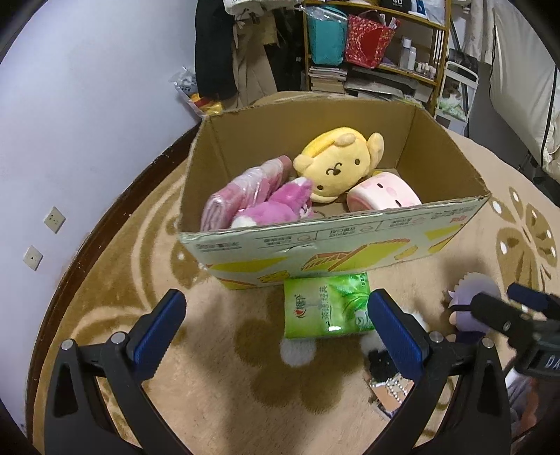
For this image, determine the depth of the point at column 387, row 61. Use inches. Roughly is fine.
29

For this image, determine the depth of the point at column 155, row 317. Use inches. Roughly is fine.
3

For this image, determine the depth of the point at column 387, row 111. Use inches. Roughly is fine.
8

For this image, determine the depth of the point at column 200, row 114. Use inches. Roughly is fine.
38

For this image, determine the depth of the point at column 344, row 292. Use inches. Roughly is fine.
7

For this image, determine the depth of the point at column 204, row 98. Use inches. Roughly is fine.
34

